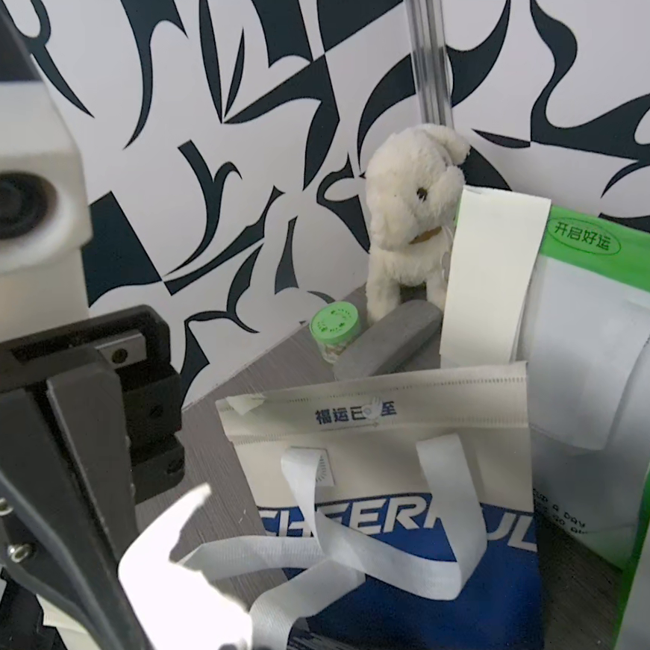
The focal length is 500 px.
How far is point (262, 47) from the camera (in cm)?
61.9
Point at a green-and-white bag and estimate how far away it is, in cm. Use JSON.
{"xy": [628, 325], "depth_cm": 30.4}
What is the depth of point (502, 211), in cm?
36.3
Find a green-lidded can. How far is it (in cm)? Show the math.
Location: (335, 325)
Edges: (318, 346), (353, 305)
Size in pixels = √((353 - 318)² + (346 - 305)²) = 54 px
Actual size ≈ 7.2 cm
Distance from the camera = focal length · actual size / size in pixels = 500 · 7.2 / 54 = 66.7 cm
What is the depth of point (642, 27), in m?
0.464
